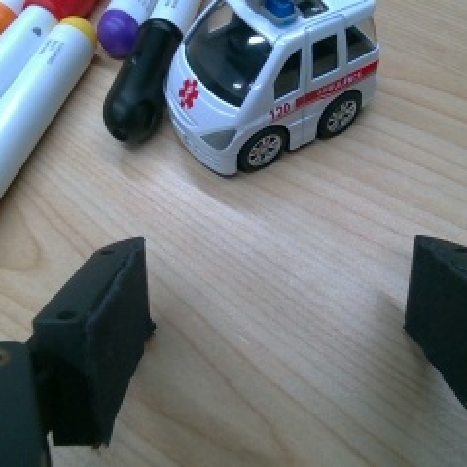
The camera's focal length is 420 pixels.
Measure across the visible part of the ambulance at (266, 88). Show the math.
Actual size ≈ 6.4 cm
Edges: (164, 88), (374, 88)
Size in the image = 374 − 164 = 210 px
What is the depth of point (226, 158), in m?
0.121
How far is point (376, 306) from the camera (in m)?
0.109
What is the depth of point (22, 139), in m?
0.124
